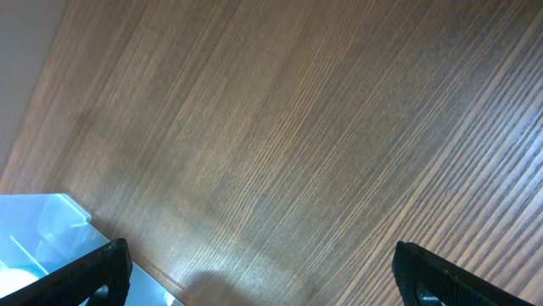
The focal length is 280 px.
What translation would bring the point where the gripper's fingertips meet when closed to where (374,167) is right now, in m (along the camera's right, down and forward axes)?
(0.099, -0.020, 0.163)

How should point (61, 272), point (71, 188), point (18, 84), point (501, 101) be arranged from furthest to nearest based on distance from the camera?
point (18, 84), point (71, 188), point (501, 101), point (61, 272)

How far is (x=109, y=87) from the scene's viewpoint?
360 mm

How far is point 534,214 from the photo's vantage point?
0.220 m

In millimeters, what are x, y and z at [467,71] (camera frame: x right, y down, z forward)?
(171, -69, 235)

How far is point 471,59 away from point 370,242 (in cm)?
18.4

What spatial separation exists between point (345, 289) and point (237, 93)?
228 millimetres

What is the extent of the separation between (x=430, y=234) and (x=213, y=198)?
8.58 inches

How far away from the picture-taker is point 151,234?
337mm

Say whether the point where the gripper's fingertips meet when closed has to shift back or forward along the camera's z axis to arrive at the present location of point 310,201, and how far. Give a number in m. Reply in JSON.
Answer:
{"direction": "forward", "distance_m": 0.182}

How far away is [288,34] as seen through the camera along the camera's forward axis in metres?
0.285

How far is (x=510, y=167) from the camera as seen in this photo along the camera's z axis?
0.738 ft

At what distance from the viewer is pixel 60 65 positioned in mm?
389

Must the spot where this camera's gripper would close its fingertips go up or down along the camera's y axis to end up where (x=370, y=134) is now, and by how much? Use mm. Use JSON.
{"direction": "up", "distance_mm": 51}

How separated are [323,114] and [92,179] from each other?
31.7cm

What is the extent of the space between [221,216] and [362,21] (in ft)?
0.808

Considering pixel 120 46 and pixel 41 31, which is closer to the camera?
pixel 120 46

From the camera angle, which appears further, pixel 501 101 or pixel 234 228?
pixel 234 228

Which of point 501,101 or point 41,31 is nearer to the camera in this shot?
point 501,101

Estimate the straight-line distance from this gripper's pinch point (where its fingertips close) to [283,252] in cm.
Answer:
20.2

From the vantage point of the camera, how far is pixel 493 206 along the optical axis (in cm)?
22.8

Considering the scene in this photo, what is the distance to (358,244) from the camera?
0.857ft

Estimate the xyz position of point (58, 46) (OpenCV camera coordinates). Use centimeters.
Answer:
(-30.1, -15.1, 39.0)

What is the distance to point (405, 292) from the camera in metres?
0.089

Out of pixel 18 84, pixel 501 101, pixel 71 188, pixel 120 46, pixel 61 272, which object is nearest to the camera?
pixel 61 272

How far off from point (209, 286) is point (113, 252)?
25.9 centimetres

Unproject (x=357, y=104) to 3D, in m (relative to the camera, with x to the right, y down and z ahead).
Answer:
(0.085, -0.046, 0.263)
